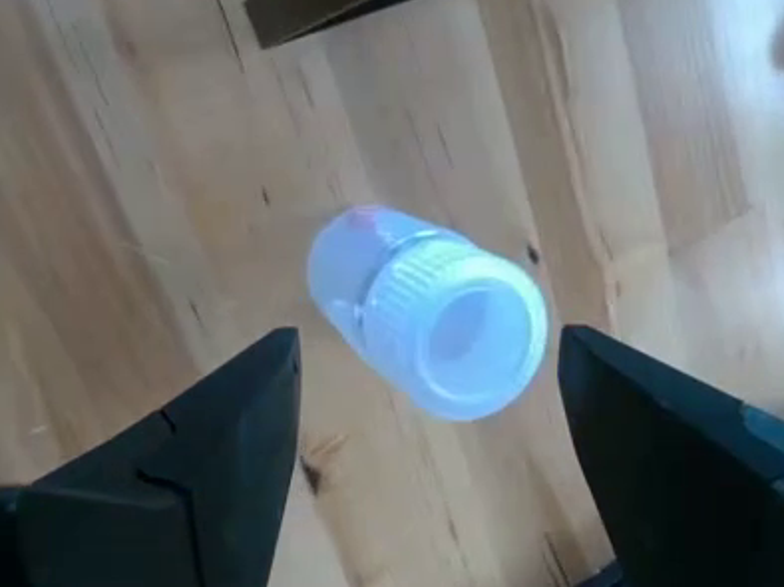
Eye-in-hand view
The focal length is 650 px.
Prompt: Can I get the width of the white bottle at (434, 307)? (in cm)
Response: 3.0 cm

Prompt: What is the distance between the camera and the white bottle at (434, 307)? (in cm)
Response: 11.2 cm

